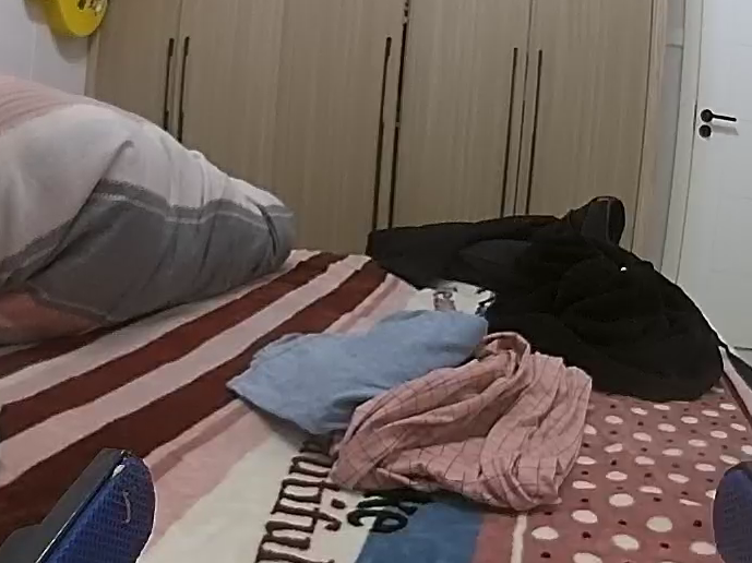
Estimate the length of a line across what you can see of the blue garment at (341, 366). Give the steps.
Actual span ≈ 21.4 cm
Opposite edges: (260, 411), (447, 309)
Span in the image = √((447 − 260)² + (411 − 309)²) = 213 px
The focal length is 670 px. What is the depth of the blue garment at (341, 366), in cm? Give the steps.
Depth = focal length × actual span ÷ span in the image = 670 × 21.4 ÷ 213 = 67.3 cm
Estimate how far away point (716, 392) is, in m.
0.78
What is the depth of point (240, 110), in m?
2.30
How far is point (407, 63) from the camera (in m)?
2.19
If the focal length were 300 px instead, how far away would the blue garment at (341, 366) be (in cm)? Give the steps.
Depth = focal length × actual span ÷ span in the image = 300 × 21.4 ÷ 213 = 30.1 cm
